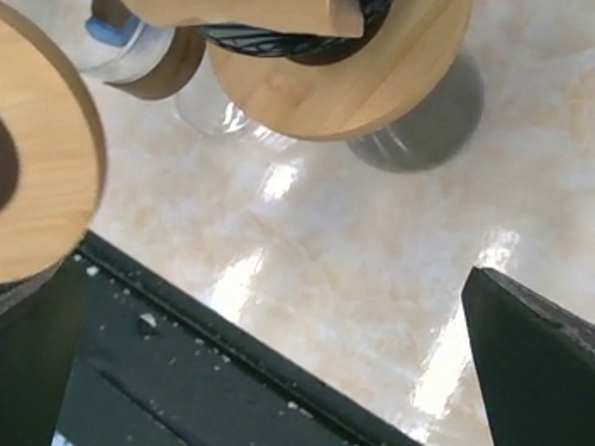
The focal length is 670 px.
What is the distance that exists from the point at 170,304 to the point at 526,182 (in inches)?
9.71

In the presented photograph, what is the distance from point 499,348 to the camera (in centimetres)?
12.9

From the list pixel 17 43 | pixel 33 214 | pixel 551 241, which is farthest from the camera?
pixel 551 241

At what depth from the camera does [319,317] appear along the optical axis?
41.5 cm

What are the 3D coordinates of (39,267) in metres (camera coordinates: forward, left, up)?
(0.256, 0.100, -0.017)

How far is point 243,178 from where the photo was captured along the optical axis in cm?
45.0

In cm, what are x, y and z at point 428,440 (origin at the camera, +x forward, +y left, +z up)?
(37.9, -7.3, -12.2)

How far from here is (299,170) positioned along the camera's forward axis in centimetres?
43.3

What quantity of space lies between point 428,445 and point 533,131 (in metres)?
0.186

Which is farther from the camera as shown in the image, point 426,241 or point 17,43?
point 426,241

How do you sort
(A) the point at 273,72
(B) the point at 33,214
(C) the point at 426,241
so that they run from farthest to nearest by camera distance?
1. (C) the point at 426,241
2. (A) the point at 273,72
3. (B) the point at 33,214

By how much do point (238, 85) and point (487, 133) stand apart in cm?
16.6

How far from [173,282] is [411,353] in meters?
0.173

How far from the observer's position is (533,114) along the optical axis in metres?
0.375

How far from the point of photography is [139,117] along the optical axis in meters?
0.494

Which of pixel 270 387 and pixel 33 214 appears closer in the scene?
pixel 33 214

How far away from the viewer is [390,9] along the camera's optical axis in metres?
0.264

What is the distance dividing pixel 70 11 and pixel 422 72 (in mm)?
377

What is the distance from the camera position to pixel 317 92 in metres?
0.274

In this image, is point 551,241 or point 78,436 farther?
point 78,436

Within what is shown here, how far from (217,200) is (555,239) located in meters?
0.217

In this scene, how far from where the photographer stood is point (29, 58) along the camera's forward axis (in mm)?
214

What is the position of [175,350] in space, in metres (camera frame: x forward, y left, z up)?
(0.453, 0.083, -0.086)
